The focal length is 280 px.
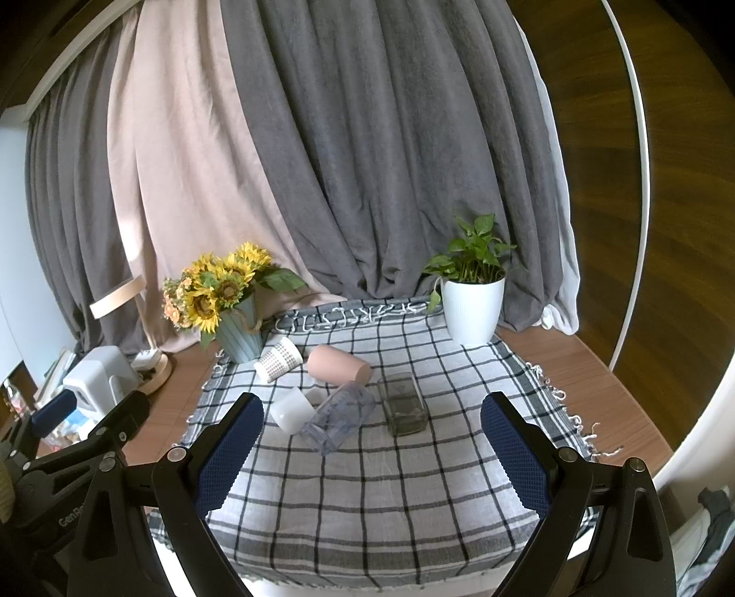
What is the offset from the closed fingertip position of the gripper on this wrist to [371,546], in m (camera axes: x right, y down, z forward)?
(-0.001, 0.247, 0.133)

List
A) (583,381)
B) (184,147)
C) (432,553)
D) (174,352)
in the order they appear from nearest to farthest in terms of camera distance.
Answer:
(432,553) → (583,381) → (184,147) → (174,352)

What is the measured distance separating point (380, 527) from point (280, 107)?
0.769 metres

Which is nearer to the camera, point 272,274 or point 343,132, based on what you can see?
point 343,132

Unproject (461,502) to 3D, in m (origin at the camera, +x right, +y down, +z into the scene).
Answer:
(0.120, 0.246, 0.300)

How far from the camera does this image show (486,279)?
21.64 inches

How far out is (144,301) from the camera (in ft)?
2.233

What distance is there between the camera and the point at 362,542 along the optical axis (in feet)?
0.884

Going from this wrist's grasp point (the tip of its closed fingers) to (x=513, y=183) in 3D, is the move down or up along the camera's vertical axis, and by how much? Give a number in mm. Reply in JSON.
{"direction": "up", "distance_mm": 307}

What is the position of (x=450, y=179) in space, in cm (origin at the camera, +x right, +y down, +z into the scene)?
(17.7, -30.2, 55.8)

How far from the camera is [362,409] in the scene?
0.439 metres

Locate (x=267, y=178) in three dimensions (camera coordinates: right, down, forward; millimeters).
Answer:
(-271, -356, 640)

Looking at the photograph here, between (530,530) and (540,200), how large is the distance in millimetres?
584

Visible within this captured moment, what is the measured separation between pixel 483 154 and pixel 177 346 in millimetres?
1012

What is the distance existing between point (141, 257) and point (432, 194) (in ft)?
2.777

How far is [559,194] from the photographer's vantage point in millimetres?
487

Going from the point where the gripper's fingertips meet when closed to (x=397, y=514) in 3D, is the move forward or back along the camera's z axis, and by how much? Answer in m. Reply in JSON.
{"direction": "forward", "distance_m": 0.171}

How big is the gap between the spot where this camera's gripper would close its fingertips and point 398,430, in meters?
0.339

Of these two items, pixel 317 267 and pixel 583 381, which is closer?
pixel 583 381

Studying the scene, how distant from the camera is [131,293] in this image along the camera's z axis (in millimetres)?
495

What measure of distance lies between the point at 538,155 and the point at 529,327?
40.9 centimetres

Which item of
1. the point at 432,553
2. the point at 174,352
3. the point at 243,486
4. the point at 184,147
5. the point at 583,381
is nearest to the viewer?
the point at 432,553

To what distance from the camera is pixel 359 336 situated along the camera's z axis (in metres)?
0.698

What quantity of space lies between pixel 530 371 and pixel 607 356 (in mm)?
205

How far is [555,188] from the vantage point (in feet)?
1.596

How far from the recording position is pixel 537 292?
560 mm
